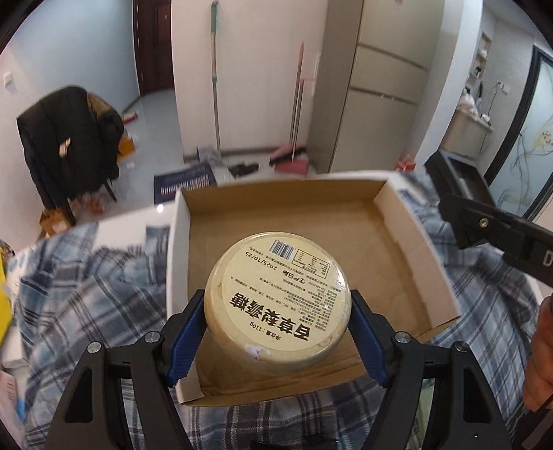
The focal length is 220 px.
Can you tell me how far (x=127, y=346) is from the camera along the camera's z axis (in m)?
0.063

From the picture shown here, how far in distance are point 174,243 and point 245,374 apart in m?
0.117

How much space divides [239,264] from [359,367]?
0.427 ft

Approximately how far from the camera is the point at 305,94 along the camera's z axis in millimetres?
1326

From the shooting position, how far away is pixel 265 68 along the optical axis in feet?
3.752

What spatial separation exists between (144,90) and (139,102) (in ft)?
1.399

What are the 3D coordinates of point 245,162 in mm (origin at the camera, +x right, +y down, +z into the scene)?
(-229, -459, 1562)

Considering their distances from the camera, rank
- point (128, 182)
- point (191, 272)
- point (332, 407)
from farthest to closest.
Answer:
point (128, 182), point (191, 272), point (332, 407)

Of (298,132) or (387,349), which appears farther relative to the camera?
(298,132)

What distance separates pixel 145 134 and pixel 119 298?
93.25 inches

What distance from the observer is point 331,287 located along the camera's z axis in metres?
0.097

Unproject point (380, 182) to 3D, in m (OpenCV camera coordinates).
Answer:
(0.126, -0.052, 0.244)

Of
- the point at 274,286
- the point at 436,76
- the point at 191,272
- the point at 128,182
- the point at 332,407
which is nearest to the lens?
the point at 274,286

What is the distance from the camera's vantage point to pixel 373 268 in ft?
0.690

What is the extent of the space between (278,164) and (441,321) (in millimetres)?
1439

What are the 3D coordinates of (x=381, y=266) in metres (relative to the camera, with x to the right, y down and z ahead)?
(0.111, 0.043, 0.213)

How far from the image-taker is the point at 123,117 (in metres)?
2.163

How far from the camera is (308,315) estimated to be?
0.284ft

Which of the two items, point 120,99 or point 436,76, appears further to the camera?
point 120,99

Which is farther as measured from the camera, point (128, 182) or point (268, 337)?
point (128, 182)

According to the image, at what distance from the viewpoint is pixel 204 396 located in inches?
4.79

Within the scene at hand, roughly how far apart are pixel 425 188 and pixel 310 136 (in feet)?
4.503

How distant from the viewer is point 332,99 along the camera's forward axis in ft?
3.682
